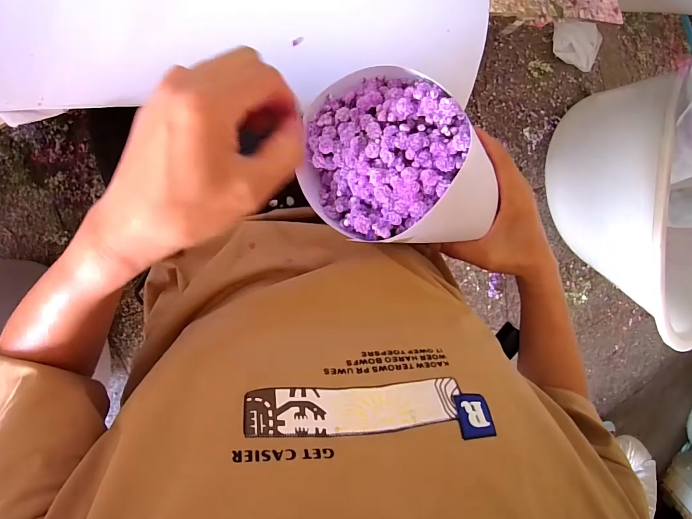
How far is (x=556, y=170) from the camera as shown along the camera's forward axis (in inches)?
42.58

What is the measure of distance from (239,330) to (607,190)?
3.512ft

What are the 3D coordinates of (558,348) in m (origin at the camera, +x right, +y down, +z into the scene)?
(0.228, 0.091, 0.373)

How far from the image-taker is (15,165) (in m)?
0.772

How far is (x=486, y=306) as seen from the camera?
50.26 inches

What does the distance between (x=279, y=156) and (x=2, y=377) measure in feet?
0.843

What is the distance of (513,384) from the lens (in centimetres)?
23.8

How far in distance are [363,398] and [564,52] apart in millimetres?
1368

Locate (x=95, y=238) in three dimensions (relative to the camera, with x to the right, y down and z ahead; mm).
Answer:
(-132, -11, 182)

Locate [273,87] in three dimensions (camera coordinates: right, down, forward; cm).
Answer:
(-3.6, -9.2, 19.8)

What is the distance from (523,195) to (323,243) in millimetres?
187

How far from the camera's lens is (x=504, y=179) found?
0.327m

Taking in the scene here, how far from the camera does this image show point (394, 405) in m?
0.206

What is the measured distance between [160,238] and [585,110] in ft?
4.010

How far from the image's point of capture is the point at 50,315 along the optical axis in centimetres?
20.0

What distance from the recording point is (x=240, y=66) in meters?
0.190

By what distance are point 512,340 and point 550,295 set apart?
92 mm

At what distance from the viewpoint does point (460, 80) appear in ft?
1.395
